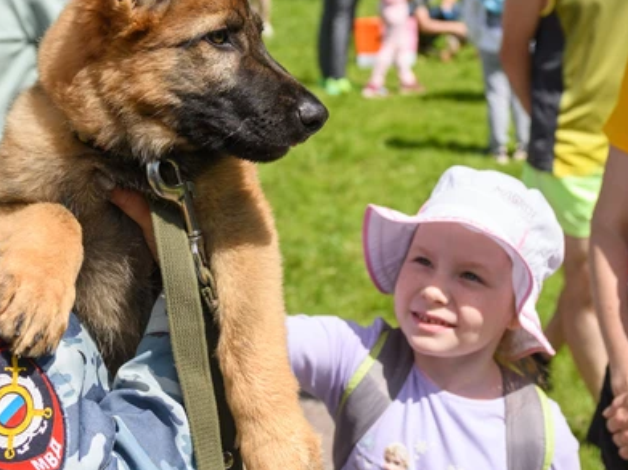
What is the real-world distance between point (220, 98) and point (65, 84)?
0.34m

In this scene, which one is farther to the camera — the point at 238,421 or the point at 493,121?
the point at 493,121

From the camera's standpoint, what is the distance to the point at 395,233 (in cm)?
249

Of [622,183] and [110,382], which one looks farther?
[622,183]

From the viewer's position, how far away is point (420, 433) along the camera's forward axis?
2.35 metres

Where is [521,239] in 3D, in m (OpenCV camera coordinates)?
(0.45, 0.01, 2.29)

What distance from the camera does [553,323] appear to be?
457 cm

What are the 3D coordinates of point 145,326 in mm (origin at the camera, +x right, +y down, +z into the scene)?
(-327, 178, 2109)

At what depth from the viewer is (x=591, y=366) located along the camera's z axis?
14.4 ft

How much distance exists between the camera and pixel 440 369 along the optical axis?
2.43 m

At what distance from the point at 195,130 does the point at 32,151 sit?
34 cm

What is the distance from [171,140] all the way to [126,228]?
232 mm

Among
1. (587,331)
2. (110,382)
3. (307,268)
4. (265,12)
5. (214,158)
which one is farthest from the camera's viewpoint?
(265,12)

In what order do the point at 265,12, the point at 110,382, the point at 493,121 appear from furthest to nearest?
the point at 265,12 → the point at 493,121 → the point at 110,382

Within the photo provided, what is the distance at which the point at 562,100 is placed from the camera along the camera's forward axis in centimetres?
432

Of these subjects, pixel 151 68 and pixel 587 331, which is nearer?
pixel 151 68

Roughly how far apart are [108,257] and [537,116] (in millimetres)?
2654

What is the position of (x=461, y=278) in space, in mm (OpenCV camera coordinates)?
(325, 95, 2329)

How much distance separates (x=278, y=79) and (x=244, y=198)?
32 centimetres

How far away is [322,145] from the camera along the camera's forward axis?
9915 millimetres

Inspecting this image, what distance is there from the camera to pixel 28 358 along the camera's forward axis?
4.84ft

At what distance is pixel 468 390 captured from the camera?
2423 mm

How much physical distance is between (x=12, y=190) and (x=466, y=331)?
993 mm
